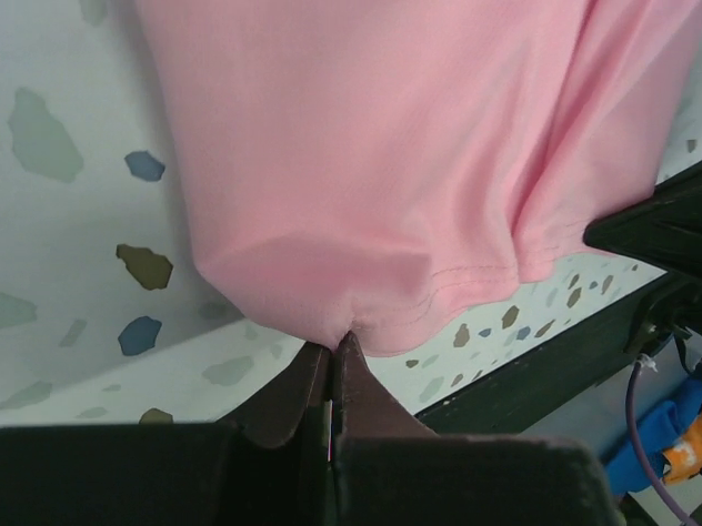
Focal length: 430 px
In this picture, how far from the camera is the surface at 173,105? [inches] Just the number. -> 4.2
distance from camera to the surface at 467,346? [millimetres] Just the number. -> 259
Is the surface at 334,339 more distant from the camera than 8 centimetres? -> Yes
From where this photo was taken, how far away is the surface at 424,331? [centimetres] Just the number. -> 17.8
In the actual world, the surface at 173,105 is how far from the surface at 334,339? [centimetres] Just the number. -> 7.6
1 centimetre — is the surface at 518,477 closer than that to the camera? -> No
